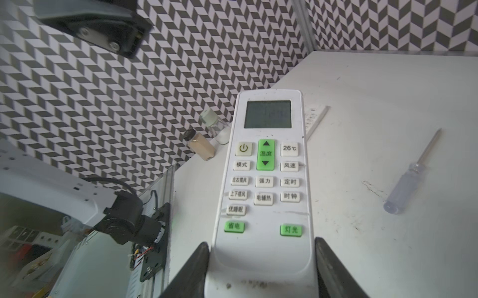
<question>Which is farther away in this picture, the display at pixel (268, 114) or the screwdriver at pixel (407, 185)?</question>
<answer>the screwdriver</answer>
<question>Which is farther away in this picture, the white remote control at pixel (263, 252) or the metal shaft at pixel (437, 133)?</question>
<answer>the metal shaft</answer>
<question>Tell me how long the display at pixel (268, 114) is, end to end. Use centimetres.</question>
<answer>3.4 cm</answer>
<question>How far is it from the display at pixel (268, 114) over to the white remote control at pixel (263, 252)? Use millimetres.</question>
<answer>87 mm</answer>
